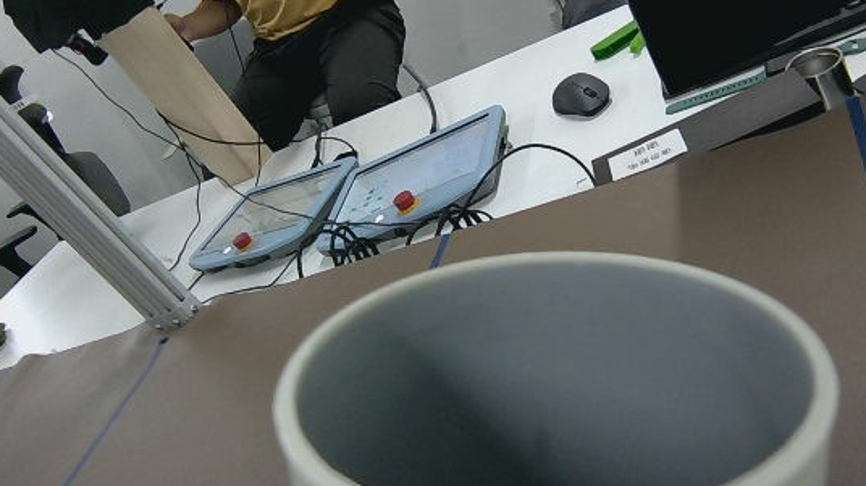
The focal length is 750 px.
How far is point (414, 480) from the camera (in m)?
0.15
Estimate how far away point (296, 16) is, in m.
1.92
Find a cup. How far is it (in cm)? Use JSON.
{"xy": [530, 415], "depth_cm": 15.9}
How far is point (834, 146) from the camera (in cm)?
57.7
